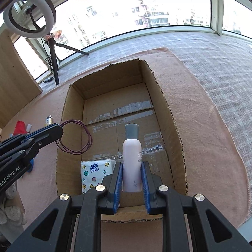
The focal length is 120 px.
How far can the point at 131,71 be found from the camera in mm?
238

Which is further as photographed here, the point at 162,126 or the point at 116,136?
the point at 116,136

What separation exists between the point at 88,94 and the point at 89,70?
14.8 centimetres

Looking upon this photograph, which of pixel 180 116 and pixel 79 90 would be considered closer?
pixel 180 116

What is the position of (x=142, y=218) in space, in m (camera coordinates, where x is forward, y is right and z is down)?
(0.094, 0.015, 0.094)

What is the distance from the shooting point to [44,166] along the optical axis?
239 millimetres

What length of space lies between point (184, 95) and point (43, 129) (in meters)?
0.260

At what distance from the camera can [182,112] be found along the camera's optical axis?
0.207 meters

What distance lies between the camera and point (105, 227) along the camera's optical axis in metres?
0.146

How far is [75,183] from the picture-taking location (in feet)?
0.575

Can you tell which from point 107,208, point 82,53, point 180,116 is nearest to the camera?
point 107,208

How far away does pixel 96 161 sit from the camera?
167mm

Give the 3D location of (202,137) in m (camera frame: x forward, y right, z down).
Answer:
(0.176, 0.131, 0.018)

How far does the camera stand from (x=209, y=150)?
162 millimetres

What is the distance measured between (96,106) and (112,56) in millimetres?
244

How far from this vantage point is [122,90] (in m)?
0.267

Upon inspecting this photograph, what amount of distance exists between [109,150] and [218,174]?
0.644 feet
